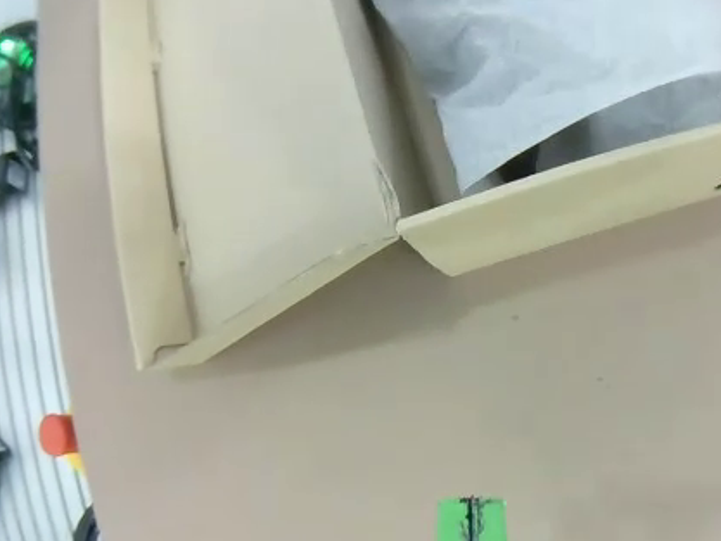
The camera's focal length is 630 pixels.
Please report the distance between the lens and the spot at (236,277).
Around 14.9in.
camera to the spot at (427,512) distance pls
Around 13.7in.
Is the spot at (168,311) at less than 27in from the camera? (yes/no)
Yes.
From where the camera stands, is the spot at (557,215) or the spot at (31,330) closer?
The spot at (557,215).
Between the spot at (94,123) and the spot at (422,370), which is at greater depth?
The spot at (94,123).
What's the straight distance from the spot at (236,277) over to the spot at (31,330)?
Around 15.7in.
